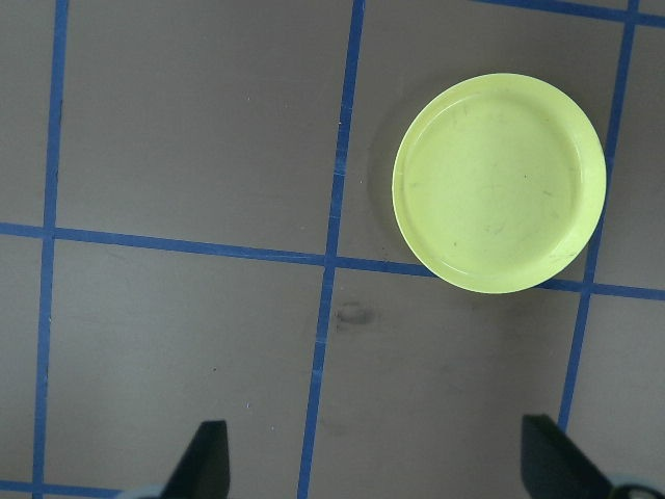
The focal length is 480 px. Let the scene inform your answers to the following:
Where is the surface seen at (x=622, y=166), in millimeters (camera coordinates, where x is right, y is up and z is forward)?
(254, 73, 426)

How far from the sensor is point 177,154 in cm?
40.7

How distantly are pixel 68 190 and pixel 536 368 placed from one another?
44.6 centimetres

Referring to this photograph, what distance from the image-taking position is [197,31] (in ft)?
1.30

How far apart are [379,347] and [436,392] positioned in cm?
6.9

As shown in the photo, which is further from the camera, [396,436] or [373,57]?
[396,436]

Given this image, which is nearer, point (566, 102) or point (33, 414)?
point (566, 102)

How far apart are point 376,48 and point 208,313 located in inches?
10.65

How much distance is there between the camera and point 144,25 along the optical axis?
393 millimetres

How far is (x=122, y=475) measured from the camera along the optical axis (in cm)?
44.2

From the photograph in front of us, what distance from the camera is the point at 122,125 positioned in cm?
40.2

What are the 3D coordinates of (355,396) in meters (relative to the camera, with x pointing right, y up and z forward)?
(0.018, -0.136, 0.442)

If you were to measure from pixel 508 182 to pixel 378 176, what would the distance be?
11.4cm

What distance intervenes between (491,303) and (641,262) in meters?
0.14

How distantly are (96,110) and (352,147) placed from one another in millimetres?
217

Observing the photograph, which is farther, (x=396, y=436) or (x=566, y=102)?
(x=396, y=436)

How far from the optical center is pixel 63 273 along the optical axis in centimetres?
41.6

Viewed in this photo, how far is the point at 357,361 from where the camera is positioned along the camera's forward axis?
1.437ft

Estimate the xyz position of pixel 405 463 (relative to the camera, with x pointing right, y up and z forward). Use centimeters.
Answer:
(6.5, -20.2, 45.3)

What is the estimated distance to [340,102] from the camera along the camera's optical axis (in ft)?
1.34

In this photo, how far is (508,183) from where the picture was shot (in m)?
0.42
